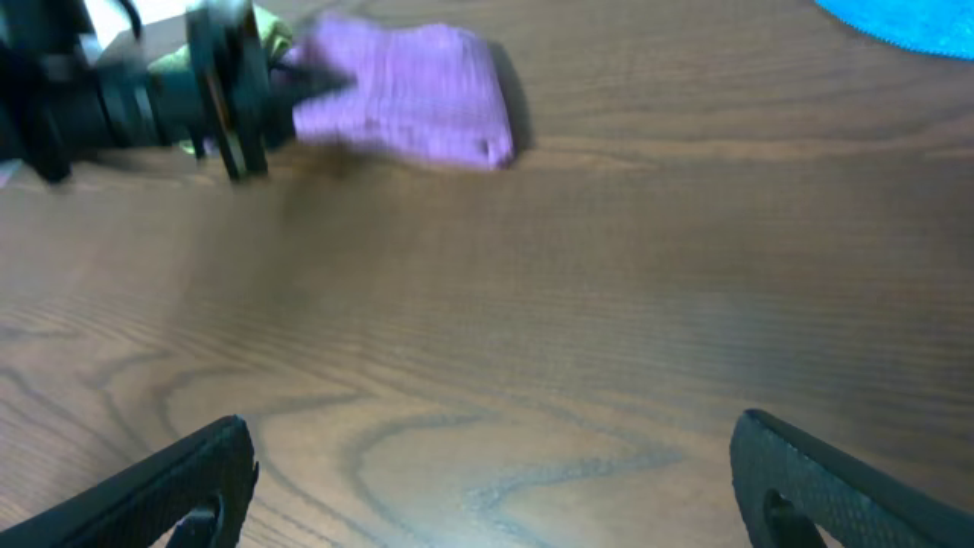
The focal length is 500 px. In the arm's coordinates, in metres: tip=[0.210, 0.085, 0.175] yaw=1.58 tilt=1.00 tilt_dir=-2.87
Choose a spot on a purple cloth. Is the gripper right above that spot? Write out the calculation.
Purple cloth: at (417, 108)
Going straight down, the gripper lands at: (625, 516)
Gap right in the image ≈ -0.104 m
Gap up in the image ≈ 0.268 m
Image right, in the arm's axes = (cos(yaw), sin(yaw)) = (cos(1.58), sin(1.58)) = (-0.009, 1.000)
Image up, in the arm's axes = (-sin(yaw), cos(yaw)) = (-1.000, -0.009)
Move = gap right * image right + gap up * image up = -0.104 * (-0.009, 1.000) + 0.268 * (-1.000, -0.009) = (-0.267, -0.106) m
Goal = tip + move = (0.210, 0.085) + (-0.267, -0.106) = (-0.057, -0.021) m
Length of the move = sqrt((-0.267)^2 + (-0.106)^2) = 0.287 m
Lined up (within 0.02 m)? 0.287 >= 0.02, so no
